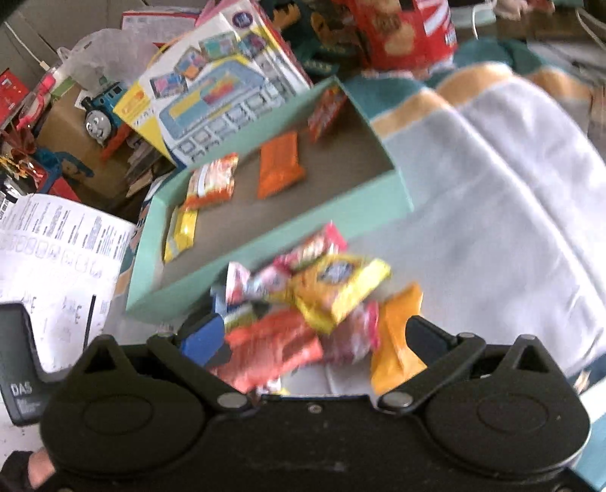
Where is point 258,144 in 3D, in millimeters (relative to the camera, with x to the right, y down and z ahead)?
(-89, -168, 423)

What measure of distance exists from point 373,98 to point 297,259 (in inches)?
11.20

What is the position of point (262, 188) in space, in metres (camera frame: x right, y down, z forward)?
(-0.067, -0.079, 0.352)

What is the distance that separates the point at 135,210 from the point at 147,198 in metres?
0.09

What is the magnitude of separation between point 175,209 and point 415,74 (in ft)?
1.51

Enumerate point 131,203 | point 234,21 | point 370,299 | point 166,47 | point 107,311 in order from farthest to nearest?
point 131,203, point 107,311, point 166,47, point 234,21, point 370,299

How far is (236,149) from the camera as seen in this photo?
0.42 metres

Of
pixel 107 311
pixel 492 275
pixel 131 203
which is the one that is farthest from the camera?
pixel 131 203

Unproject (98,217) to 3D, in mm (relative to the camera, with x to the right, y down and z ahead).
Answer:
(-545, -82, 552)

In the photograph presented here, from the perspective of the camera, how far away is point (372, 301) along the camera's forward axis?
0.22 meters

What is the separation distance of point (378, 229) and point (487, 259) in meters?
0.11

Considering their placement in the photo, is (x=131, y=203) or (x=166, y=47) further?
(x=131, y=203)

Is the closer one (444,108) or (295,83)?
(444,108)

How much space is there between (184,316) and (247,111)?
348 millimetres

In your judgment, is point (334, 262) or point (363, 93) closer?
point (334, 262)

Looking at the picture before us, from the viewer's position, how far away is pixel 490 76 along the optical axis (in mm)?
267

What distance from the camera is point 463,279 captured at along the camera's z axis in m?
0.20

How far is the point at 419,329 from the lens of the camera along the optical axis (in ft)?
0.36

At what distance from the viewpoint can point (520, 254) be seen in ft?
0.61

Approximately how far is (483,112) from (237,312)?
362mm

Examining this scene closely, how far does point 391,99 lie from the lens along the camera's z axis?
353mm

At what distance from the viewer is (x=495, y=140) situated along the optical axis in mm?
245

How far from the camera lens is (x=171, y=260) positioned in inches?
16.38
